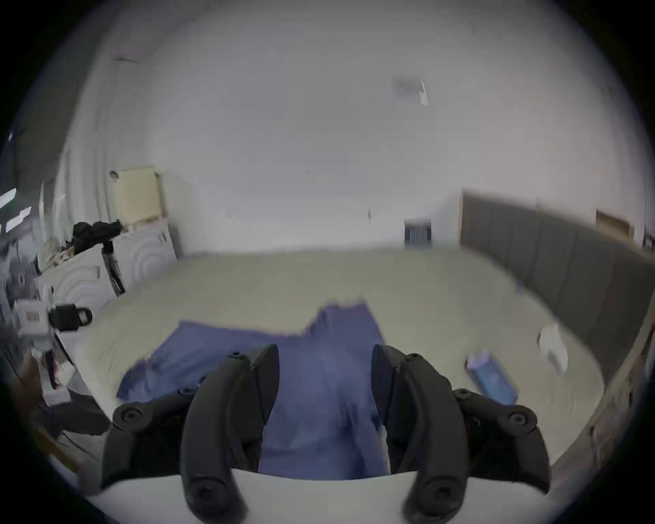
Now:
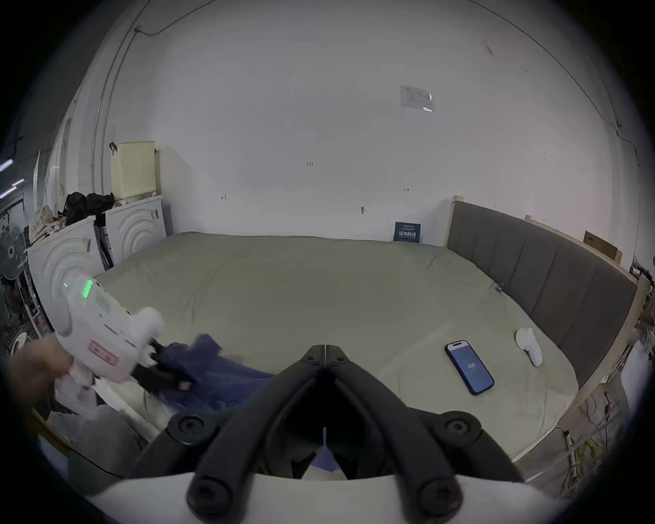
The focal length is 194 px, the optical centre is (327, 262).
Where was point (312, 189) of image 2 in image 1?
[316, 198]
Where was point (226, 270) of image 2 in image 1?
[235, 291]
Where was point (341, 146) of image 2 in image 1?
[340, 151]
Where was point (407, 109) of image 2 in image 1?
[402, 105]
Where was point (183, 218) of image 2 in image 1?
[192, 239]
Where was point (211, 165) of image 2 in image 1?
[213, 184]
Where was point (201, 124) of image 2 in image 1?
[198, 144]
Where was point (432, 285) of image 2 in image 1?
[449, 288]
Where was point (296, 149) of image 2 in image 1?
[295, 159]
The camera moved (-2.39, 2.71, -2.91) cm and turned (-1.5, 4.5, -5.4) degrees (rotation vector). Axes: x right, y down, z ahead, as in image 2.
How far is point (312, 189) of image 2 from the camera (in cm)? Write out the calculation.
Match in image 1: (316, 198)
Lens distortion: small
Without the rotation = (316, 198) rotated by (1.5, -4.5, 5.4) degrees = (307, 190)
Parallax in x = 307 - 312 = -5 px, too small to triangulate
Depth ≈ 116.1 cm
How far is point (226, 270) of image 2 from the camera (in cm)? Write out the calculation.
Match in image 1: (235, 291)
Lens distortion: too large to triangulate
Depth ≈ 72.5 cm
